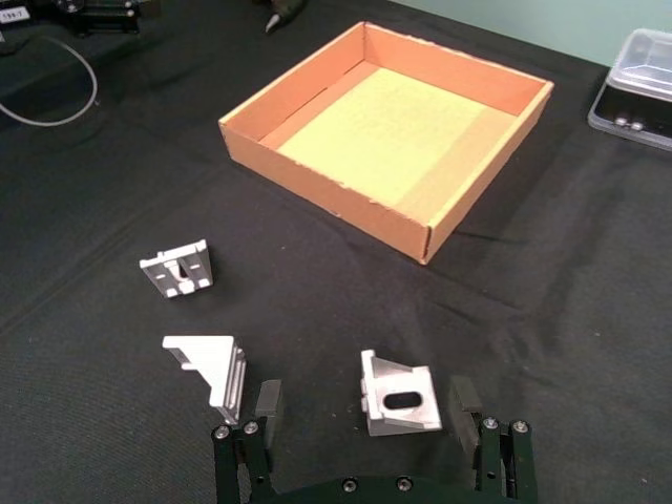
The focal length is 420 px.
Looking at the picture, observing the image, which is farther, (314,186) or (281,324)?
(314,186)

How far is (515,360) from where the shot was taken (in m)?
0.251

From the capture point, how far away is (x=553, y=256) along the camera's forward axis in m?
0.293

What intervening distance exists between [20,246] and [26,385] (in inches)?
4.85

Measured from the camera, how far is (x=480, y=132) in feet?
1.223

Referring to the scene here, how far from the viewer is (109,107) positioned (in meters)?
0.424

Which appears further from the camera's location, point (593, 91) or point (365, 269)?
point (593, 91)

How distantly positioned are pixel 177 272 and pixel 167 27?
0.406 metres

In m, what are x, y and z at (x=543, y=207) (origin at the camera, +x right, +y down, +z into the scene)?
(0.162, -0.036, 0.321)

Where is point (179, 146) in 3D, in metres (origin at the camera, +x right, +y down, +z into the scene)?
(-0.145, -0.099, 0.383)

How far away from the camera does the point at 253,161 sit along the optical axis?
0.347m

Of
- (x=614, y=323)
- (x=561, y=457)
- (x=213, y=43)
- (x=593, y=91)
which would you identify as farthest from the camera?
(x=213, y=43)

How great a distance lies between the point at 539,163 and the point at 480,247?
110 mm

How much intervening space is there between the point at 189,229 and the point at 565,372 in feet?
0.913

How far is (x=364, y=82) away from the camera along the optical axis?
0.426 metres

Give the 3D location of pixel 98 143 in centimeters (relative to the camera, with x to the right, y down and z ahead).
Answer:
(-22.6, -10.5, 39.0)

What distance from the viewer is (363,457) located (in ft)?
0.732

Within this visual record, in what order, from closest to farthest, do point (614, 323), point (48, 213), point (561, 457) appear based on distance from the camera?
point (561, 457) < point (614, 323) < point (48, 213)

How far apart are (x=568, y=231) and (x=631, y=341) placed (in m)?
0.089

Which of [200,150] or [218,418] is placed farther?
[200,150]

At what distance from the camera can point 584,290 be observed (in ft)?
0.909

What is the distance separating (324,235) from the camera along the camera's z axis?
31.3 centimetres

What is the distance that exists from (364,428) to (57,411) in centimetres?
18.4
